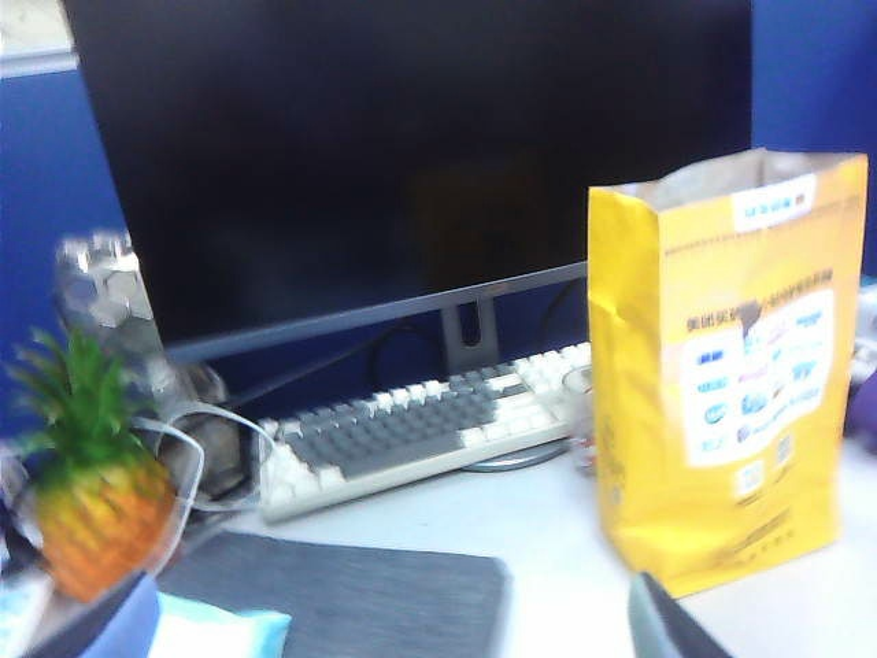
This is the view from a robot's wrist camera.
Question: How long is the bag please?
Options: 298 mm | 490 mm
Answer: 298 mm

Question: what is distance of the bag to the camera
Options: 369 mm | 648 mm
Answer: 369 mm

